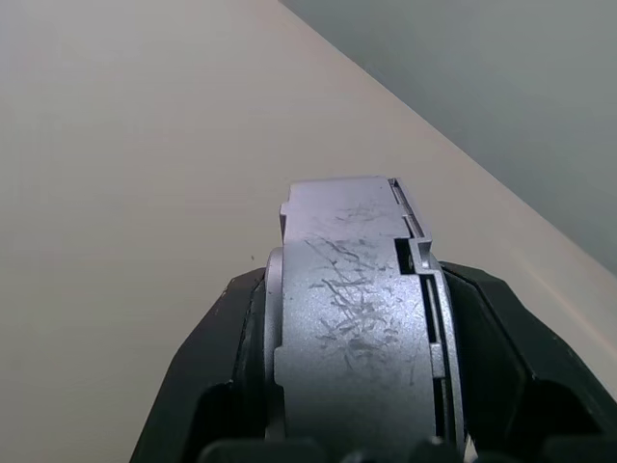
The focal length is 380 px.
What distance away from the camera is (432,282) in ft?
0.261

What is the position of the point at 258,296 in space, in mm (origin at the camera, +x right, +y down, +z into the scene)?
(-11, 14, 84)

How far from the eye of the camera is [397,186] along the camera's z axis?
0.108 m

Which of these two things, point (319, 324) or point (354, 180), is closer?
point (319, 324)

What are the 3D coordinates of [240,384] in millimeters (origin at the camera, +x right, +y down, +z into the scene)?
(-11, 25, 63)

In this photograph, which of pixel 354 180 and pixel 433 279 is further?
pixel 354 180

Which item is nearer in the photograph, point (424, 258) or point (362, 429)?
point (362, 429)

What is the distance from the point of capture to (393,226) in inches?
3.56

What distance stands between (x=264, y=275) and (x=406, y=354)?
0.039 meters

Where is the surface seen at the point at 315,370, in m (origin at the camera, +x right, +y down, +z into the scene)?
(0.001, 0.024, 0.068)

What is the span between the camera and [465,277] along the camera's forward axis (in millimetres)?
82

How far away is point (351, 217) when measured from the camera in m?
0.095

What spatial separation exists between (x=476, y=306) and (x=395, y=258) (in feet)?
0.061

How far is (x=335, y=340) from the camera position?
2.76 inches

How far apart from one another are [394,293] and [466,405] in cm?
2.5

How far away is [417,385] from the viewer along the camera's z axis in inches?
2.63

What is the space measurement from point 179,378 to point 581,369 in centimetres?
6.5

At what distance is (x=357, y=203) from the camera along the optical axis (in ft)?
0.330

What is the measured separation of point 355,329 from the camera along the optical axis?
7.1 centimetres

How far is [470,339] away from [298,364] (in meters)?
0.035

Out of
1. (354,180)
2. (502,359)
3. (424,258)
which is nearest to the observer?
(502,359)

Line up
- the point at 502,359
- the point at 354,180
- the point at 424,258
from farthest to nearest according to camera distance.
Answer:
the point at 354,180 → the point at 424,258 → the point at 502,359

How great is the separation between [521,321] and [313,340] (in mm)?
38
